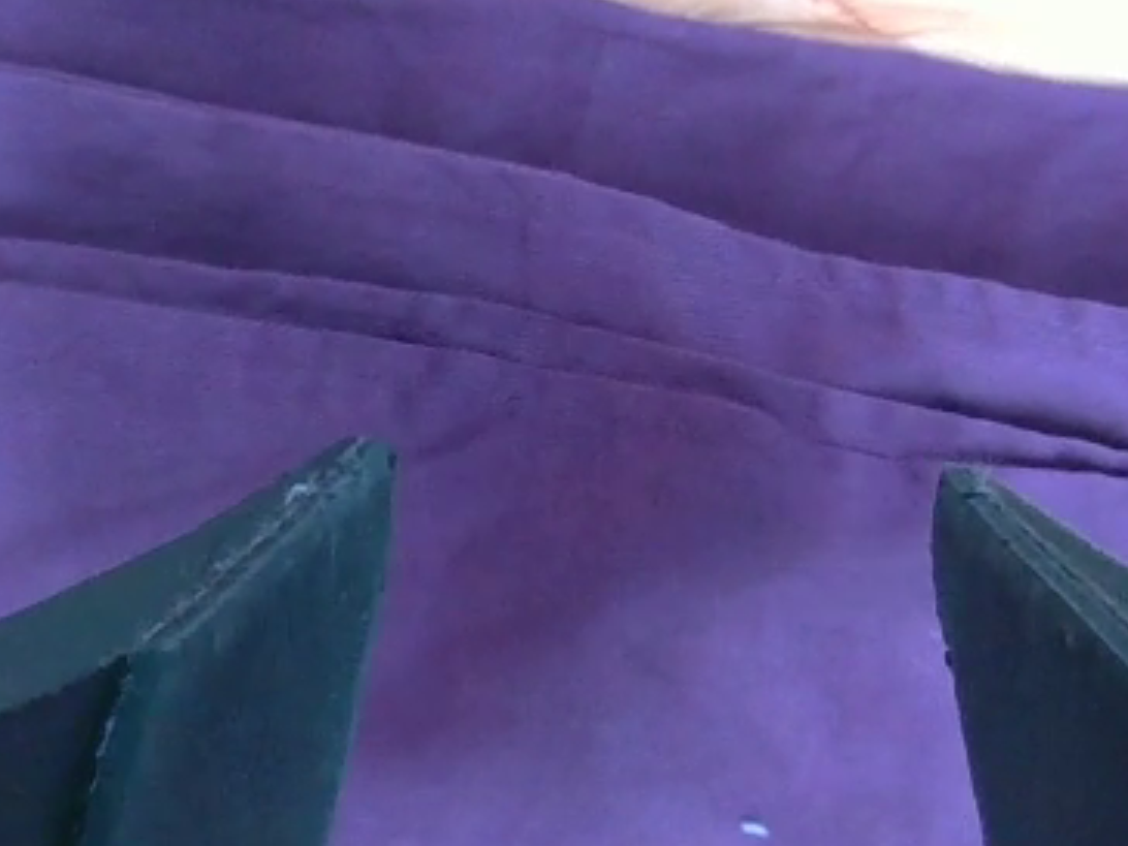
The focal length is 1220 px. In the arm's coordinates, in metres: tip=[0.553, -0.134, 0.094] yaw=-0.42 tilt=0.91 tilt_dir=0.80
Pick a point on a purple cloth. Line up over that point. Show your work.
Purple cloth: at (48, 233)
Where the gripper would land: (521, 425)
Gap right in the image ≈ -0.072 m
Gap up in the image ≈ 0.030 m
Image right, in the arm's axes = (cos(yaw), sin(yaw)) = (cos(-0.42), sin(-0.42)) = (0.913, -0.408)
Image up, in the arm's axes = (-sin(yaw), cos(yaw)) = (0.408, 0.913)
Move = gap right · image right + gap up · image up = -0.072 · (0.913, -0.408) + 0.030 · (0.408, 0.913) = (-0.053, 0.057) m
Goal = tip + move = (0.553, -0.134) + (-0.053, 0.057) = (0.500, -0.077) m
Length of the move = √((-0.053)² + 0.057²) = 0.078 m
Lined up before moving (within 0.02 m)? 0.078 ≥ 0.02, so no
